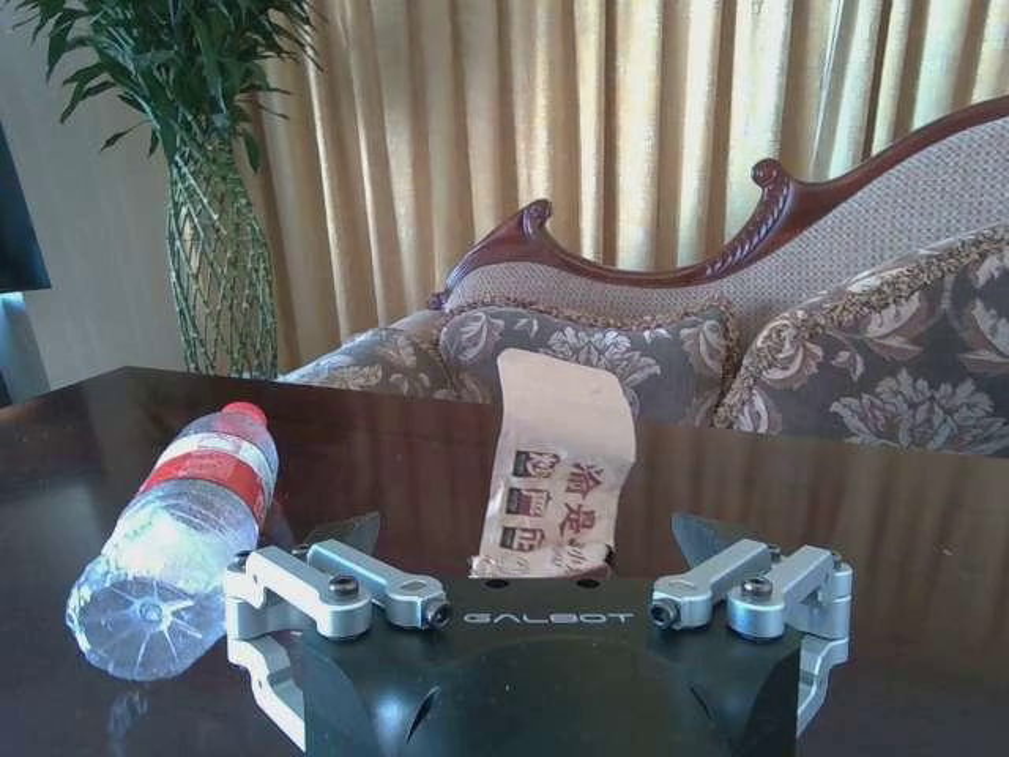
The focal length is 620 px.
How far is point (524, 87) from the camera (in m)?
2.061
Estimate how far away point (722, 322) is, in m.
1.358
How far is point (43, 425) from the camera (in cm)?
52.8
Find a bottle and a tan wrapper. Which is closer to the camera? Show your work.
Bottle: pixel (145, 607), depth: about 23.2 cm
Tan wrapper: pixel (565, 442), depth: about 28.1 cm
Compare the depths: 23.2 < 28.1
Answer: bottle
